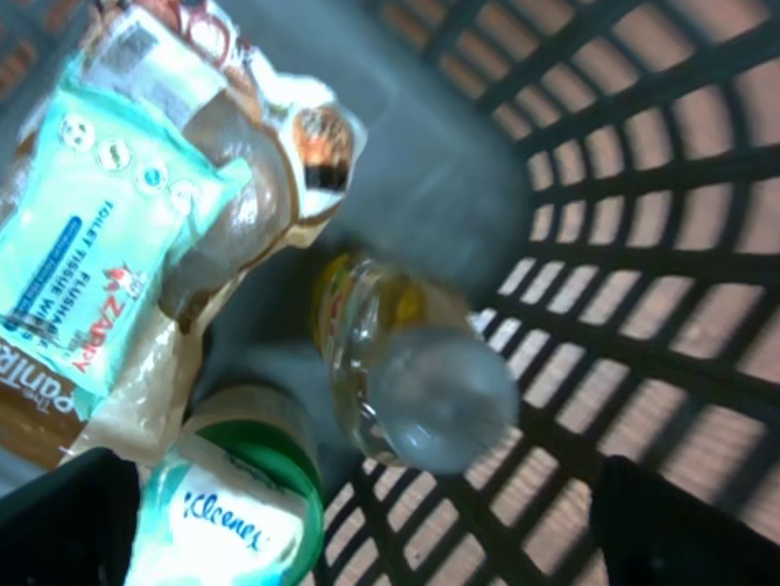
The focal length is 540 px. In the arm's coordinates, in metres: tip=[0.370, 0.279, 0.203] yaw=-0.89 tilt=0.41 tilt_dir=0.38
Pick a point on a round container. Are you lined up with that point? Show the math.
Round container: pixel (249, 418)
Spot straight below the gripper: (312, 335)
Gap right in the image ≈ -0.028 m
Gap up in the image ≈ -0.025 m
Image right, in the arm's axes = (cos(yaw), sin(yaw)) = (cos(-0.89), sin(-0.89)) = (0.629, -0.777)
Image up, in the arm's axes = (-sin(yaw), cos(yaw)) = (0.777, 0.629)
Move = gap right · image right + gap up · image up = -0.028 · (0.629, -0.777) + (-0.025) · (0.777, 0.629) = (-0.037, 0.006) m
Target = tip + move = (0.370, 0.279) + (-0.037, 0.006) = (0.333, 0.285) m
Distance to move = √((-0.037)² + 0.006²) = 0.037 m
Lined up (within 0.02 m)? 0.037 ≥ 0.02, so no
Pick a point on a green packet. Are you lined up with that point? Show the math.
Green packet: pixel (124, 198)
Spot straight below the gripper: (312, 335)
Gap right in the image ≈ -0.073 m
Gap up in the image ≈ 0.061 m
Image right, in the arm's axes = (cos(yaw), sin(yaw)) = (cos(-0.89), sin(-0.89)) = (0.629, -0.777)
Image up, in the arm's axes = (-sin(yaw), cos(yaw)) = (0.777, 0.629)
Move = gap right · image right + gap up · image up = -0.073 · (0.629, -0.777) + 0.061 · (0.777, 0.629) = (0.001, 0.095) m
Target = tip + move = (0.370, 0.279) + (0.001, 0.095) = (0.371, 0.374) m
Distance to move = √(0.001² + 0.095²) = 0.095 m
Lined up (within 0.02 m)? 0.095 ≥ 0.02, so no
